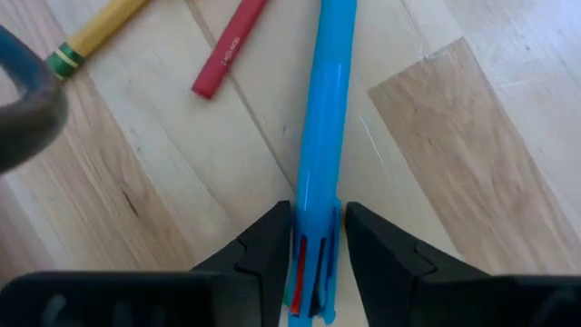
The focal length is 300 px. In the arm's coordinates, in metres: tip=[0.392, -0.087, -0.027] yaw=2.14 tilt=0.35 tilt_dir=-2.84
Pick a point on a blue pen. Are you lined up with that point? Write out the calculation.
Blue pen: at (323, 136)
Where the gripper would land: (319, 218)
Offset right in the picture ≈ -0.004 m
Offset up in the picture ≈ 0.027 m
Picture right, in the arm's axes = (cos(yaw), sin(yaw)) = (cos(2.14), sin(2.14)) = (-0.539, 0.842)
Picture up, in the arm's axes = (-sin(yaw), cos(yaw)) = (-0.842, -0.539)
Move = offset right × picture right + offset up × picture up = -0.004 × (-0.539, 0.842) + 0.027 × (-0.842, -0.539) = (-0.021, -0.018) m
Goal = tip + move = (0.392, -0.087) + (-0.021, -0.018) = (0.371, -0.105) m
Distance to move = √((-0.021)² + (-0.018)²) = 0.028 m
Lined up (within 0.02 m)? 0.028 ≥ 0.02, so no
